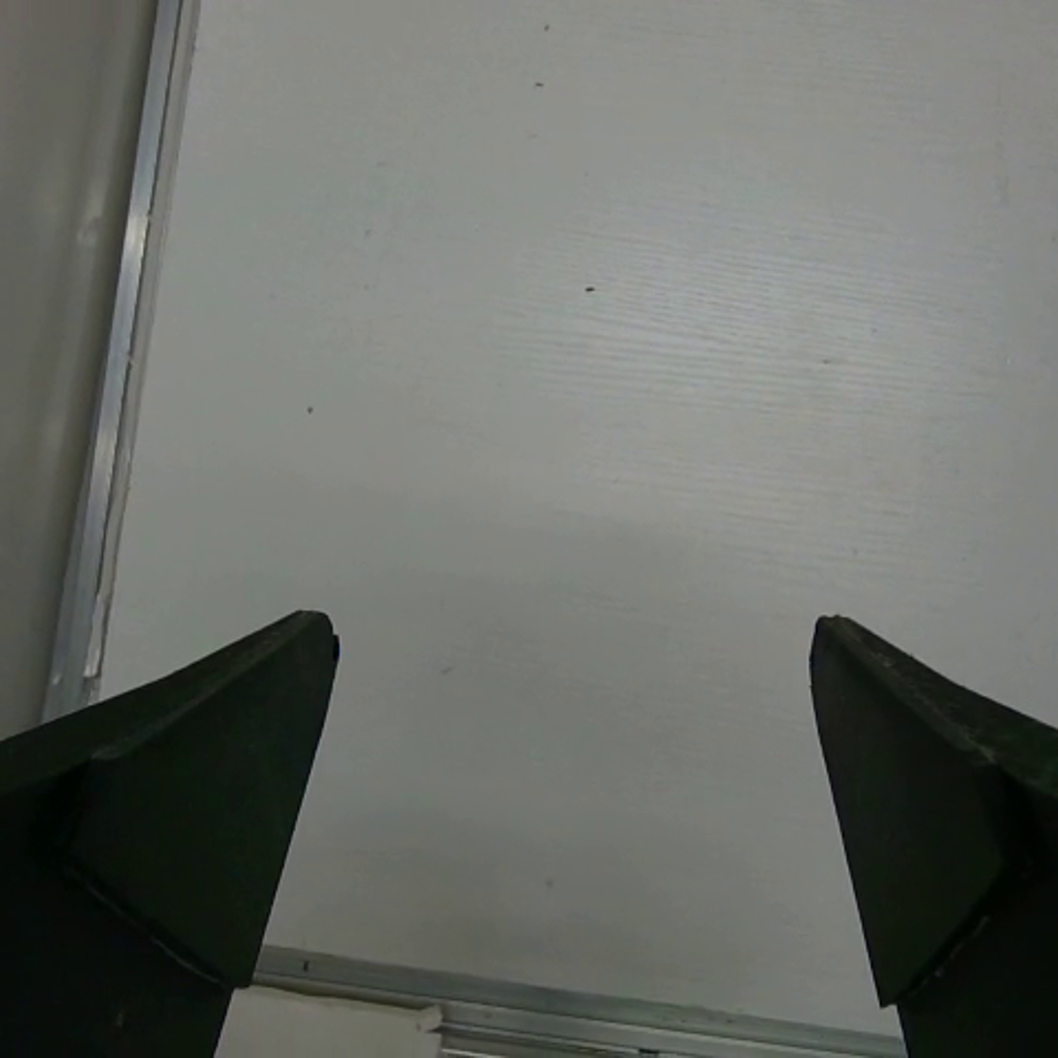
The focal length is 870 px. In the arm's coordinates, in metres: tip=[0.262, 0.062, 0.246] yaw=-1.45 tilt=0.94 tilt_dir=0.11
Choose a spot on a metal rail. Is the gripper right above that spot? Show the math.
Metal rail: at (120, 375)
Going straight down, the gripper lands at: (583, 602)
Error right in the image ~ -0.215 m
Error up in the image ~ 0.104 m
Image right, in the arm's axes = (cos(yaw), sin(yaw)) = (cos(-1.45), sin(-1.45)) = (0.121, -0.993)
Image up, in the arm's axes = (-sin(yaw), cos(yaw)) = (0.993, 0.121)
Move = error right * image right + error up * image up = -0.215 * (0.121, -0.993) + 0.104 * (0.993, 0.121) = (0.077, 0.226) m
New position = tip + move = (0.262, 0.062) + (0.077, 0.226) = (0.339, 0.288) m
Length of the move = sqrt(0.077**2 + 0.226**2) = 0.239 m
Lined up (within 0.02 m)? 0.239 >= 0.02, so no
